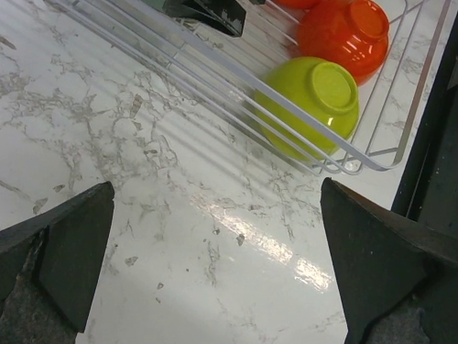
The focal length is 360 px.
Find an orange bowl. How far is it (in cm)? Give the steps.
Position in the image: (344, 31)
Edge pixels: (308, 12), (385, 54)
Apparent size = √((385 - 308)² + (54 - 12)²) = 88 px
Physical size ≈ 9.9 cm
Distance = focal length · physical size / apparent size = 360 · 9.9 / 88 = 40.5 cm
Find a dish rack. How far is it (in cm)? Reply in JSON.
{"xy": [163, 40], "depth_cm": 38.9}
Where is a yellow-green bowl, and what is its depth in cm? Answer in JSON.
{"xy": [318, 84], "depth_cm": 32.7}
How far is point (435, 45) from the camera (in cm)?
34.9
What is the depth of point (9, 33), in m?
0.347
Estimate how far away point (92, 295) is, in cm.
12.3
